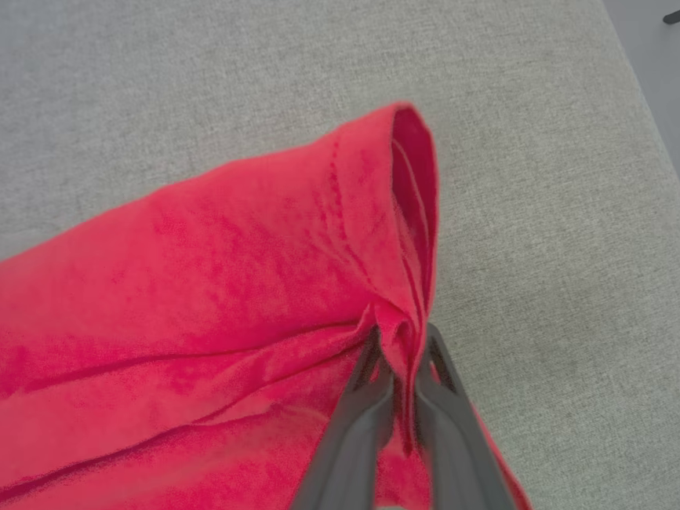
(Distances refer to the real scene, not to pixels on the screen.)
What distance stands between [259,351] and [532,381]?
12.3 centimetres

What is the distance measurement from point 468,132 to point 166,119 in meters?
0.151

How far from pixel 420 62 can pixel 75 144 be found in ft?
0.587

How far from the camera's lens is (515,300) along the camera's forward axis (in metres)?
0.174

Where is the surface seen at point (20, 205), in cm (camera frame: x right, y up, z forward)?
(-15.4, 2.4, 20.9)

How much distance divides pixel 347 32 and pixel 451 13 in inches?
2.29

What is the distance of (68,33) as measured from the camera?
233 mm

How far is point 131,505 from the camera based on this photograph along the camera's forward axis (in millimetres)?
157

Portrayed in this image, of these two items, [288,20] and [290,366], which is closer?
[290,366]

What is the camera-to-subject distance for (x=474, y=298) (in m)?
0.174

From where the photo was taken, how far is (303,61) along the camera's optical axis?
210mm

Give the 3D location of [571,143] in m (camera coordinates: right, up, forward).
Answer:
(0.117, 0.057, 0.183)

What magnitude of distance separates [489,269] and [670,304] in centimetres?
9.0

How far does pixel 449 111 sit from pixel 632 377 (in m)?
0.156

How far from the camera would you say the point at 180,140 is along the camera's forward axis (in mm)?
206

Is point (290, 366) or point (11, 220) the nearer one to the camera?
point (290, 366)

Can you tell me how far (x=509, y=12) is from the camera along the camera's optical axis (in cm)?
20.4

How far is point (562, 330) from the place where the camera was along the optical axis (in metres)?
0.172

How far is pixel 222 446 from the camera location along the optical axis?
0.161 meters

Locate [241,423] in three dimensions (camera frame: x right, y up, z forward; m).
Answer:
(-0.039, -0.067, 0.161)
